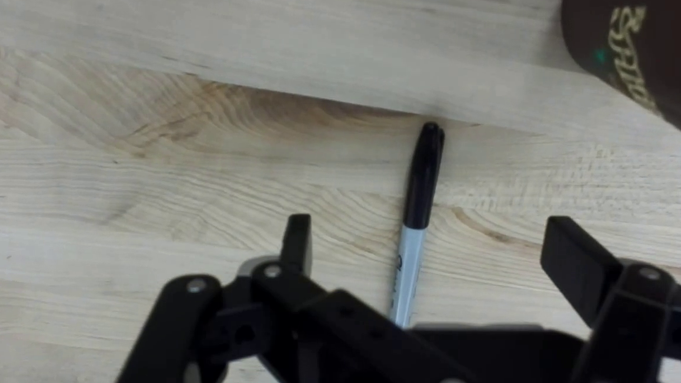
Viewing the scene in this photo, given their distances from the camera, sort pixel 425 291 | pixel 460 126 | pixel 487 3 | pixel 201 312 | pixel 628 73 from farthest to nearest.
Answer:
1. pixel 425 291
2. pixel 460 126
3. pixel 487 3
4. pixel 628 73
5. pixel 201 312

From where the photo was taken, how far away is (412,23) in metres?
0.18

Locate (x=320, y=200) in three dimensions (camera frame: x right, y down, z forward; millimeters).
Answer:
(-10, 4, 213)

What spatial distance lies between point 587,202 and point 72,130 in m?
0.25

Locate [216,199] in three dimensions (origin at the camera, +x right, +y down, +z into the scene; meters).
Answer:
(-0.061, 0.004, 0.215)

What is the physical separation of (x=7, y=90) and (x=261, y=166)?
0.12 m

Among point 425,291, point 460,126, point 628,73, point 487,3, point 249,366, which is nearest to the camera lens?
point 628,73

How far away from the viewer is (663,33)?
0.10 m

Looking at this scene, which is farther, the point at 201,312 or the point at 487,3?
the point at 487,3

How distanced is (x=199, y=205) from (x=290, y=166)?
5.1 centimetres

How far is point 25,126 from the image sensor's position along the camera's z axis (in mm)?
203

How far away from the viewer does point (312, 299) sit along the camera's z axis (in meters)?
0.10

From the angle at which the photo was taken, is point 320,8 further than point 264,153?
No

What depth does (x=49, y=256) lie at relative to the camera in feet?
0.76

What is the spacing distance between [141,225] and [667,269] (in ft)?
0.90

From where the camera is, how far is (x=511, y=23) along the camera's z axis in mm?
176

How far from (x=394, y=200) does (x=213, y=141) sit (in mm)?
91

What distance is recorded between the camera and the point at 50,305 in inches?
9.69

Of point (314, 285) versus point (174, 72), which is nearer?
point (314, 285)

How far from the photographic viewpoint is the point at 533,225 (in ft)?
0.70

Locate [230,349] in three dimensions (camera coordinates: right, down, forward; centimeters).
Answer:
(-2.9, 4.1, 11.4)

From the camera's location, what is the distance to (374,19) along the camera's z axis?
6.99 inches

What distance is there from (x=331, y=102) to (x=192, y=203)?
0.09m
